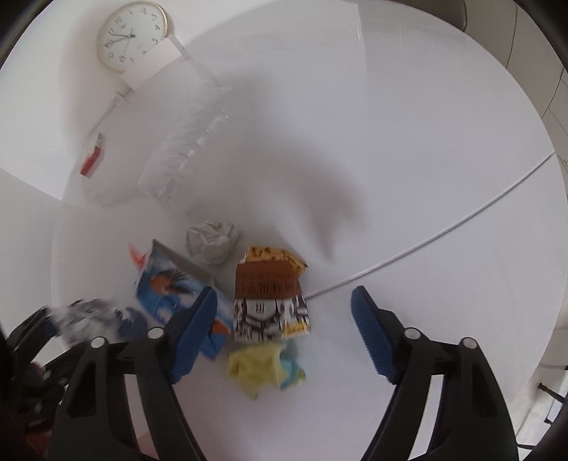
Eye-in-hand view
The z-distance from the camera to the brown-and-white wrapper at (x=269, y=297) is fourteen centimetres.
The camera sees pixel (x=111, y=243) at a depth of twenty-five centimetres.
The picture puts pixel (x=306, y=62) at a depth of twenty-three centimetres.
